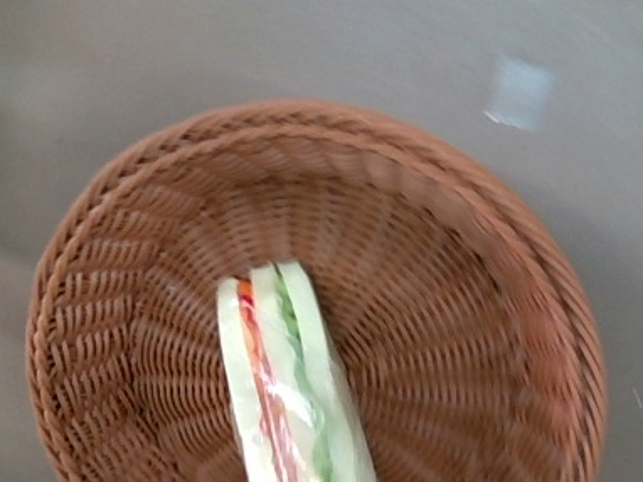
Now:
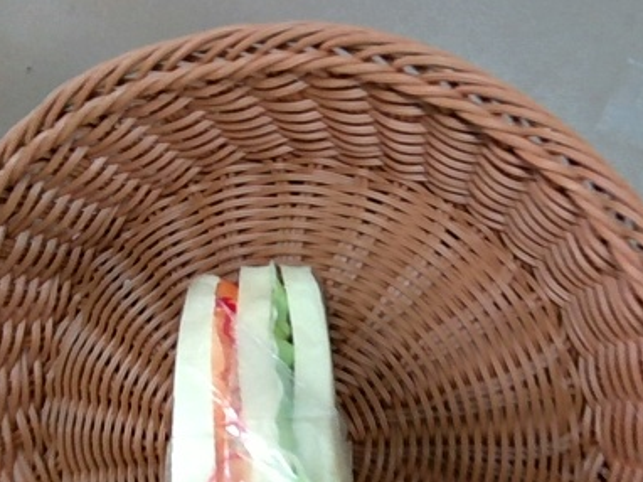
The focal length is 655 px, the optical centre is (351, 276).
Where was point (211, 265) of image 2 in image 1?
[228, 268]
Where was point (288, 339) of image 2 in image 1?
[292, 316]
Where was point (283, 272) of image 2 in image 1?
[280, 269]
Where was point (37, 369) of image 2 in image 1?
[123, 358]
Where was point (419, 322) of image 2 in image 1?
[383, 284]
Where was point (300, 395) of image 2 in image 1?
[307, 355]
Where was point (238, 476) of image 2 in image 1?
[277, 415]
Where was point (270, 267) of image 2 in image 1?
[270, 267]
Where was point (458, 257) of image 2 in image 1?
[403, 234]
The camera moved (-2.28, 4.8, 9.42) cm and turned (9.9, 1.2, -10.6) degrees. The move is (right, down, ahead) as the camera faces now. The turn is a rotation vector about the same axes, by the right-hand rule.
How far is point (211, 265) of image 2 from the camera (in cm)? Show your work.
Same point in image 1: (228, 268)
Lens distortion: small
Corrected for the turn = (228, 268) rotated by (-9.9, -1.2, 10.6) degrees = (206, 357)
Parallax in y = 357 − 265 = 92 px
Pixels from centre = 357 − 276 = 81 px
Depth = (focal length × move down − pixels from centre × move ahead) ÷ parallax = (655 × 4.8 − 81 × 9.42) ÷ 92 = (3144 − 763.02) ÷ 92 = 2380.98 ÷ 92 = 25.9 cm
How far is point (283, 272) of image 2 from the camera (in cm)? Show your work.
Same point in image 1: (280, 269)
Lens distortion: small
Corrected for the turn = (280, 269) rotated by (-9.9, -1.2, 10.6) degrees = (257, 368)
Parallax in y = 368 − 272 = 96 px
Pixels from centre = 368 − 276 = 92 px
Depth = (focal length × move down − pixels from centre × move ahead) ÷ parallax = (655 × 4.8 − 92 × 9.42) ÷ 96 = (3144 − 866.64) ÷ 96 = 2277.36 ÷ 96 = 23.7 cm
